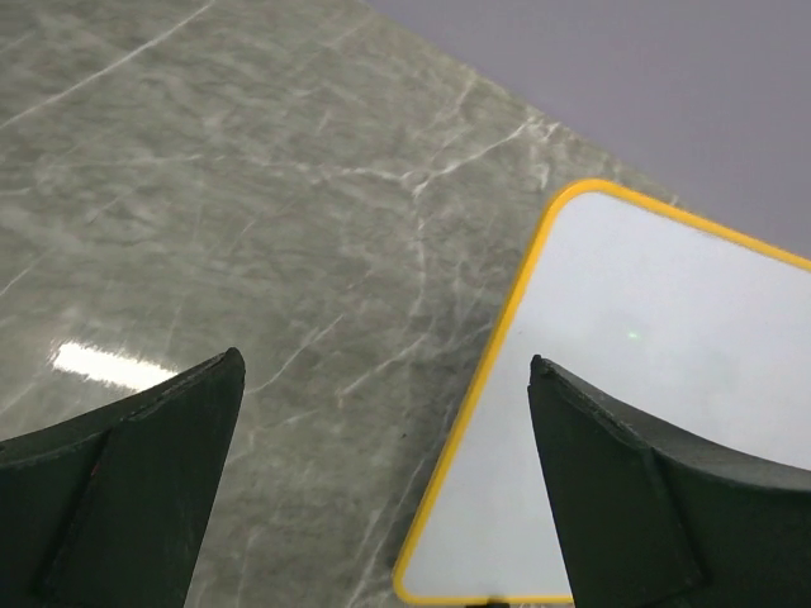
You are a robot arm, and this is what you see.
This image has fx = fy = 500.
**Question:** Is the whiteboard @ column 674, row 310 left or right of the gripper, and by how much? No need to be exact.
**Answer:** 6 inches right

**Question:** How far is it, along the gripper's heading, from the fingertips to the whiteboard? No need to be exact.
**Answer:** ~4 inches

